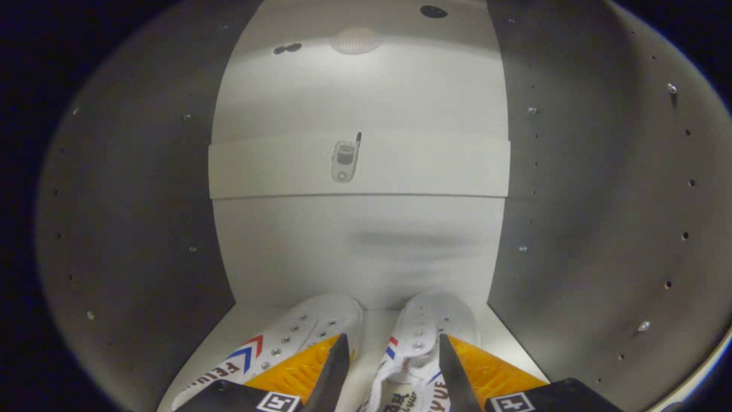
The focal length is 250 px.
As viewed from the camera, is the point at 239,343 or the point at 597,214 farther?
the point at 239,343

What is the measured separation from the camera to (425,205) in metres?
0.261

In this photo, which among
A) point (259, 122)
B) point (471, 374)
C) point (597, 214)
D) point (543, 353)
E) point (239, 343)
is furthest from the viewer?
point (259, 122)

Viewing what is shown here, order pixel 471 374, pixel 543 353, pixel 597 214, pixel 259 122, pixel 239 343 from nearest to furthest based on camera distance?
pixel 471 374 < pixel 597 214 < pixel 543 353 < pixel 239 343 < pixel 259 122

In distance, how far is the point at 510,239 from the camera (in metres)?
0.235

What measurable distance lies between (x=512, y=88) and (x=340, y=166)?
0.730ft

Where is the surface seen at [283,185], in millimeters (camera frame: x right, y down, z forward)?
(-91, -28, 262)

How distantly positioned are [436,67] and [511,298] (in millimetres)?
313

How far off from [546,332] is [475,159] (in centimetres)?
21.5

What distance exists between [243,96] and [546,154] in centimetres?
33.1

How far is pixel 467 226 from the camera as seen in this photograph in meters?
0.262

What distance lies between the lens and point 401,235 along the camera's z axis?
266mm

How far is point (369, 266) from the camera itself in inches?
10.75

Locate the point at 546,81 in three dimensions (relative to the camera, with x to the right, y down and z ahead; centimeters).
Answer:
(15.4, -14.3, 15.6)

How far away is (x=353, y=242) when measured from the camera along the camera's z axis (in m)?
0.269

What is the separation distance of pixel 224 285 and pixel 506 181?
0.377 meters

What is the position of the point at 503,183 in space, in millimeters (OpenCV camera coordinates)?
(154, -34, 251)

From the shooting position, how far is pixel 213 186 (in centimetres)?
26.1

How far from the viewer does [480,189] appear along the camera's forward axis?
0.836 ft

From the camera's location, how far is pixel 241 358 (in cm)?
13.9

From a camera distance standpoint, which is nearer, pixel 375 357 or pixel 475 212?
pixel 375 357

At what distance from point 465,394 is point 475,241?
219 millimetres
